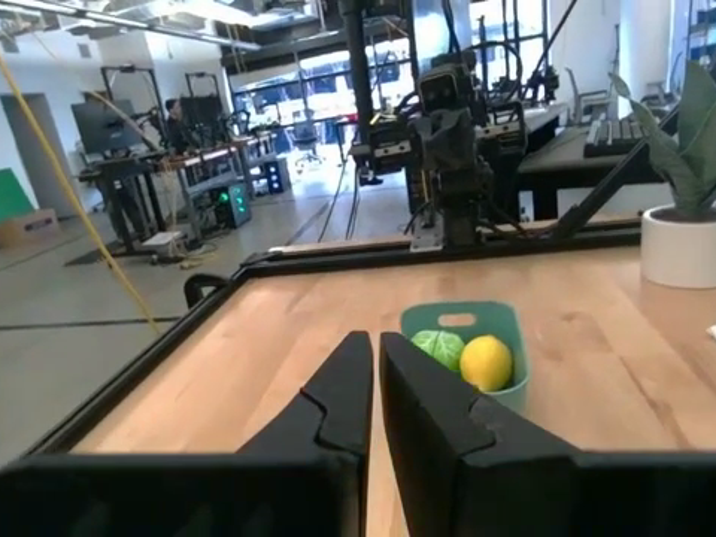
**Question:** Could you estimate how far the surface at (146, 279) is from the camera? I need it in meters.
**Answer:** I'd say 4.005 meters.

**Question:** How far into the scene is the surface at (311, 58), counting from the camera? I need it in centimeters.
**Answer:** Roughly 522.6 centimeters from the viewpoint.

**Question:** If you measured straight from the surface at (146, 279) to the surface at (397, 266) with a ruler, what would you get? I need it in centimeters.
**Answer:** I get 372.0 centimeters.

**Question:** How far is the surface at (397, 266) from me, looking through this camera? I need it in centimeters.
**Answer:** 78.4 centimeters, roughly.

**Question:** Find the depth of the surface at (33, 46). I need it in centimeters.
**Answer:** Somewhere near 508.2 centimeters.

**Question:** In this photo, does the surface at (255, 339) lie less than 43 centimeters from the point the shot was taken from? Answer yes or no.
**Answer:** No.

